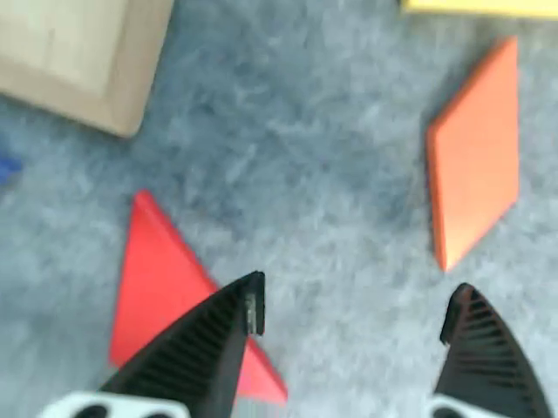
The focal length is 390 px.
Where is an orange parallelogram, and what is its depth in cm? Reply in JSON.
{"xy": [475, 153], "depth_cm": 12.4}
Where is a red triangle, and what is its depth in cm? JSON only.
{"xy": [157, 279], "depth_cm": 13.6}
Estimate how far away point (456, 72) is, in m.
0.125
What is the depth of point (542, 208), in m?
0.138
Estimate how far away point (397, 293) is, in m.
0.146
